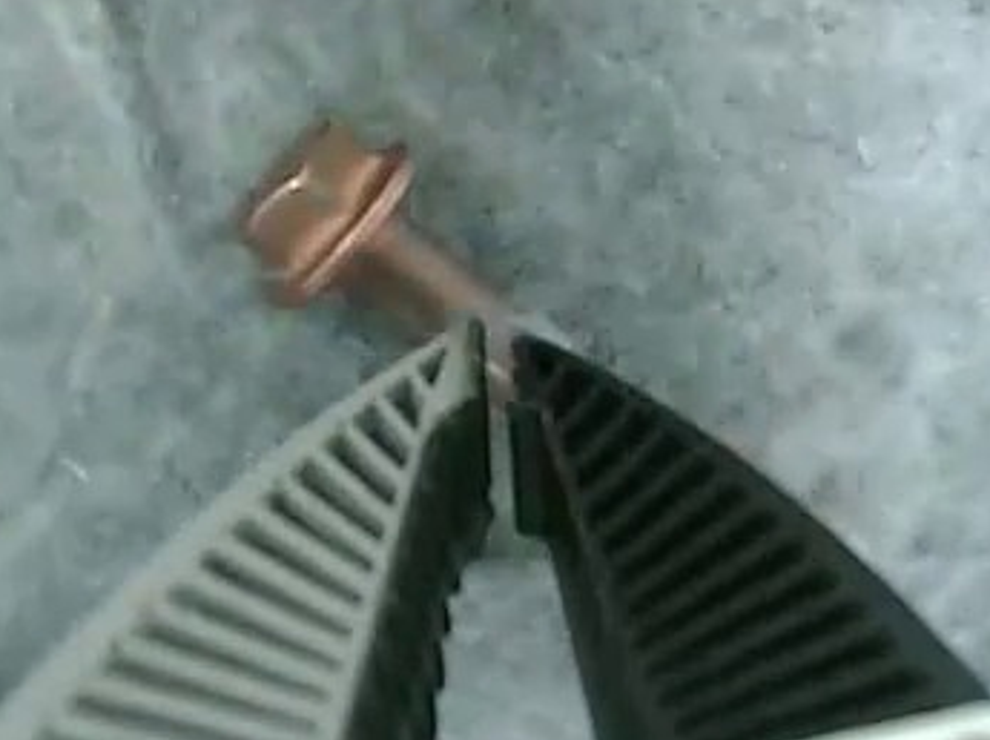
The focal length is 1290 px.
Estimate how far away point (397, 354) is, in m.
0.130
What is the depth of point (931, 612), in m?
0.145
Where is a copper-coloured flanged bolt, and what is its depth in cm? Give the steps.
Pixel: (325, 225)
Edges: (291, 149), (402, 320)
Apparent size = √((402 − 291)² + (320 − 149)²) = 204 px
Actual size ≈ 2.0 cm
Distance from the camera = focal length × actual size ÷ apparent size = 1290 × 2.0 ÷ 204 = 12.6 cm
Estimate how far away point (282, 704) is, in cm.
8.3
